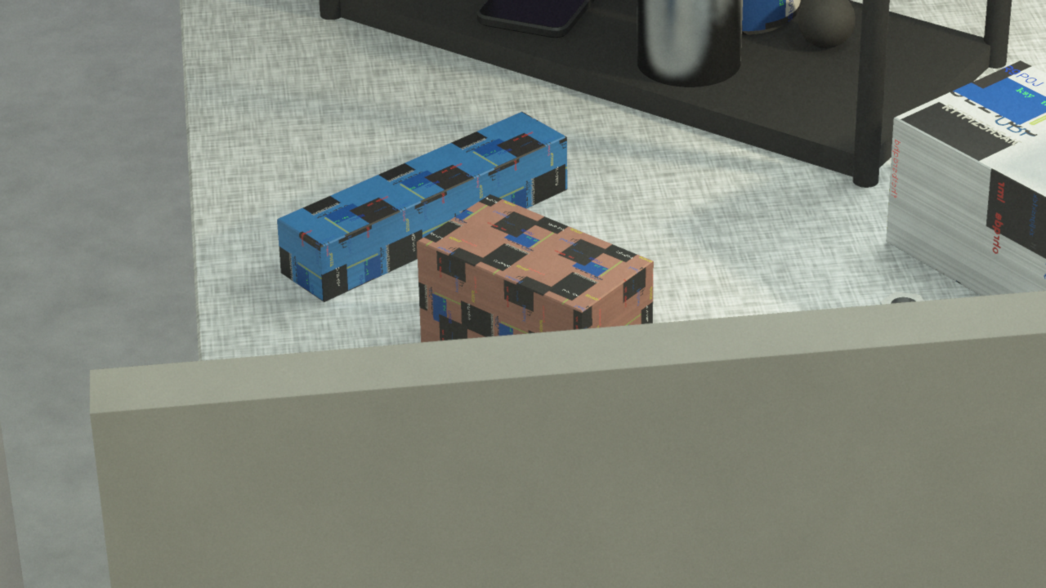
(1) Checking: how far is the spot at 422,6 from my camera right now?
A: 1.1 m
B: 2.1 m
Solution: B
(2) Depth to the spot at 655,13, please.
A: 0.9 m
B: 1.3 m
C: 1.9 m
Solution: C
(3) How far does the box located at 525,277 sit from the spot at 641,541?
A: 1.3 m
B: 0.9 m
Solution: B
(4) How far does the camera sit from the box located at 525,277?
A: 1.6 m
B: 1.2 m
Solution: A
